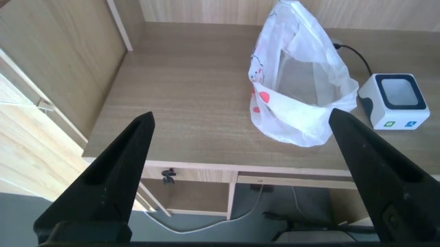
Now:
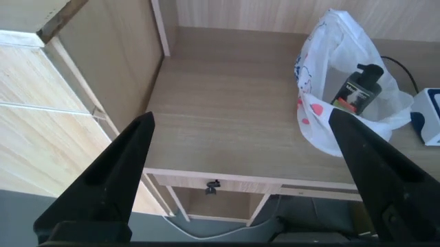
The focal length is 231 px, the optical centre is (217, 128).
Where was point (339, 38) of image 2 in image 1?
[295, 28]
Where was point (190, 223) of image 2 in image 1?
[172, 218]
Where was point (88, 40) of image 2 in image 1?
[23, 32]
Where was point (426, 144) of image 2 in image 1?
[374, 128]
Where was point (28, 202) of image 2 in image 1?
[10, 202]
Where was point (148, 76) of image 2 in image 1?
[108, 70]
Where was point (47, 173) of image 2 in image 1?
[18, 169]
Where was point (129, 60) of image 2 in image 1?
[81, 54]
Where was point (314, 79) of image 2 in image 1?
[266, 68]
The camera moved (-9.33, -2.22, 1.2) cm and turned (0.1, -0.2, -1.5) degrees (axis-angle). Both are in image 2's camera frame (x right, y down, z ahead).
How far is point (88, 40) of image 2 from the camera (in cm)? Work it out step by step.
In image 1: (23, 32)
Lens distortion: small
With the camera's turn undone = (23, 32) rotated by (-0.1, 0.2, 1.5) degrees = (27, 28)
Shift in x = 27 - 88 = -61 px
Pixels from centre = 27 - 217 = -190 px
Depth = (focal length · move right - pixels from centre · move ahead) / shift = (231 · (-9.33) - (-190) · 1.2) / (-61) = (-2155.23 - (-228)) / (-61) = -1927.23 / (-61) = 31.6 cm
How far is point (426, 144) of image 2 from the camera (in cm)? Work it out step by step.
In image 1: (374, 128)
Lens distortion: small
With the camera's turn undone = (374, 128) rotated by (-0.1, 0.2, 1.5) degrees = (375, 133)
Shift in x = 375 - 426 = -51 px
Pixels from centre = 375 - 217 = 158 px
Depth = (focal length · move right - pixels from centre · move ahead) / shift = (231 · (-9.33) - 158 · 1.2) / (-51) = (-2155.23 - 189.6) / (-51) = -2344.83 / (-51) = 46.0 cm
